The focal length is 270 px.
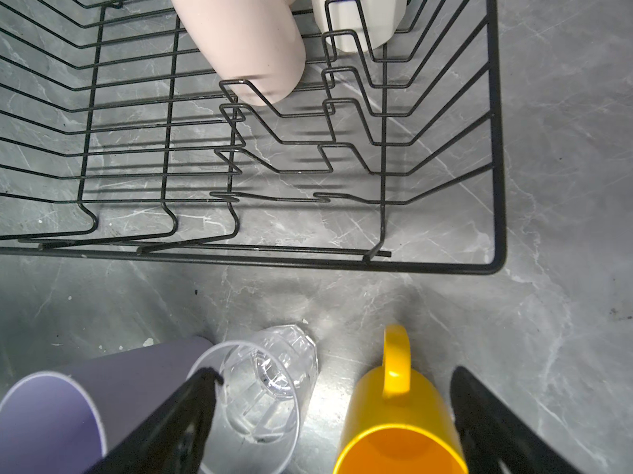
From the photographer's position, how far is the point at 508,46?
233 millimetres

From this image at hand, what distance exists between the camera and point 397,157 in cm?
25.0

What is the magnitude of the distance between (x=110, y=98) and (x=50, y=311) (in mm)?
252

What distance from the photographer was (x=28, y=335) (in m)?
0.342

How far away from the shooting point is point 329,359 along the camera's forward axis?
0.253 metres

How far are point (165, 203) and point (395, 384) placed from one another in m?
0.288

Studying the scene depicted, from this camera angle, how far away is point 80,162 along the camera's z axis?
344 millimetres

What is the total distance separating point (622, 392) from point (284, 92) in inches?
14.27

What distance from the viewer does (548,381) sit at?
0.684ft

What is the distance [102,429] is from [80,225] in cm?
27.2

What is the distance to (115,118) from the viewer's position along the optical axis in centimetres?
33.6

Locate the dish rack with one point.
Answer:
(220, 259)

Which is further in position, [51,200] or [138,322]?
[51,200]

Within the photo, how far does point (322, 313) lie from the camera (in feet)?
0.845

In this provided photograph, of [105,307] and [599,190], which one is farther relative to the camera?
[105,307]

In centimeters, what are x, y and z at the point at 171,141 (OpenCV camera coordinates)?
(-16.7, -10.4, 31.3)

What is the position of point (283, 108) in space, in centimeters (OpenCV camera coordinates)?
(-3.3, -12.9, 28.2)

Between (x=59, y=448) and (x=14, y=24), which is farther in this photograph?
(x=14, y=24)
